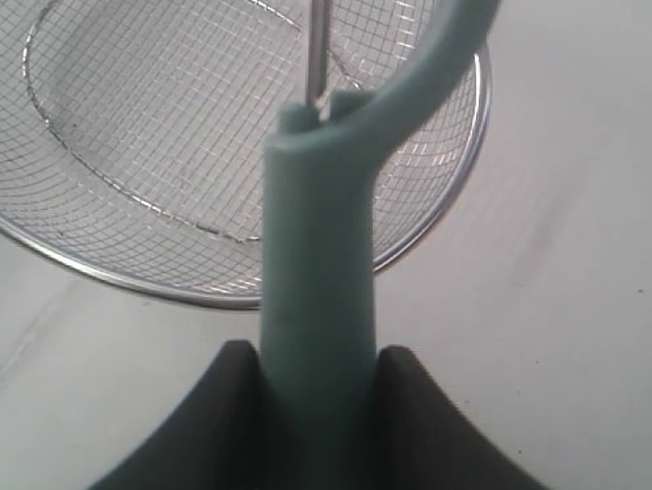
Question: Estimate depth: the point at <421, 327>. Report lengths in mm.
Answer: 300 mm

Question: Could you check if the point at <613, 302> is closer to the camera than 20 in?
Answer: Yes

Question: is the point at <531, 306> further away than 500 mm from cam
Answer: No

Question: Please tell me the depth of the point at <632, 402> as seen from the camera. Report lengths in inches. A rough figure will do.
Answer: 11 in

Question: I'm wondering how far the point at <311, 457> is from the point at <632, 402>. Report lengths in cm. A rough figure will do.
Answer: 22 cm

